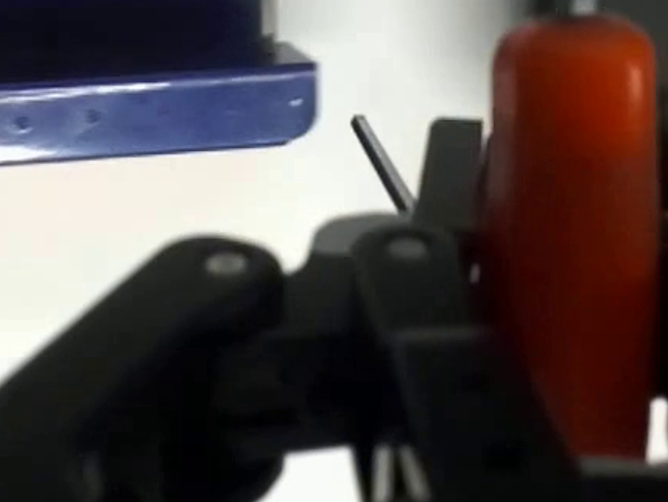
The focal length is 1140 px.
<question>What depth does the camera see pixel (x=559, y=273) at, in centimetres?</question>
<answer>13.1 centimetres</answer>
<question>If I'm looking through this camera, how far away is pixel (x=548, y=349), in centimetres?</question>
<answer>13.1 centimetres</answer>
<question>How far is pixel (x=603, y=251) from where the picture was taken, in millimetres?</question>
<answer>131 millimetres</answer>
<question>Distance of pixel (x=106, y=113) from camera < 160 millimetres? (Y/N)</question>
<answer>N</answer>
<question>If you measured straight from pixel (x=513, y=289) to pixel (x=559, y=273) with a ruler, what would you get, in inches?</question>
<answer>0.2 inches</answer>
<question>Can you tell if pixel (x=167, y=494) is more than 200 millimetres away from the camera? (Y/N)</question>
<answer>N</answer>
